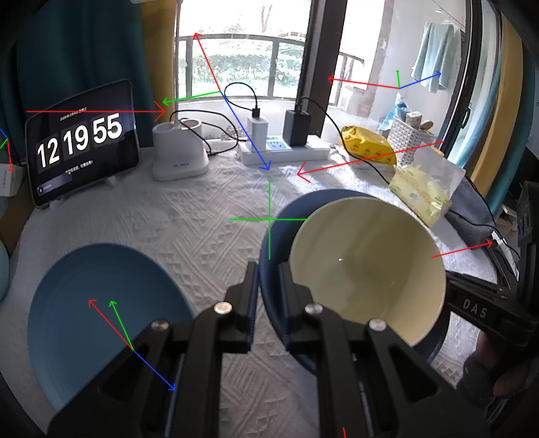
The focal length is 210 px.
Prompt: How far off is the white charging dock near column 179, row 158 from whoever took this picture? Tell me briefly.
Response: 32.6 centimeters, roughly.

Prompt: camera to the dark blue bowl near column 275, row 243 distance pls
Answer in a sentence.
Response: The camera is 14.1 centimeters from the dark blue bowl near column 275, row 243.

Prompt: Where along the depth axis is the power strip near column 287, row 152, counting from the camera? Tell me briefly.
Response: About 37.2 centimeters from the camera.

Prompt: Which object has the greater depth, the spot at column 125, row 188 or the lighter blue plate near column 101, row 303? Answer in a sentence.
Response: The spot at column 125, row 188 lies farther out.

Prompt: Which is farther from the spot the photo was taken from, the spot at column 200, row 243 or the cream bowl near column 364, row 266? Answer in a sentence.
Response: The spot at column 200, row 243 is the farther one.

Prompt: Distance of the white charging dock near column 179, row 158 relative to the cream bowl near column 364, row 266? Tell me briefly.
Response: 32.4 centimeters or so.

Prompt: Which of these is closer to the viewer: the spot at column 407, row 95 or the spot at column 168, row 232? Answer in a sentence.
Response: That's the spot at column 168, row 232.

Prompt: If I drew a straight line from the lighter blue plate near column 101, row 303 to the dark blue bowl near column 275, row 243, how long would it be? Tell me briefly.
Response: About 18.1 centimeters apart.

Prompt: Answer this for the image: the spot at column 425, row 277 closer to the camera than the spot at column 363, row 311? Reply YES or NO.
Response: YES

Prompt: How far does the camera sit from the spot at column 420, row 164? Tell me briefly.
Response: Around 31.8 centimeters.

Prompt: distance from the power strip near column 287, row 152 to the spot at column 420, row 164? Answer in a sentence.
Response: They're about 27.2 centimeters apart.

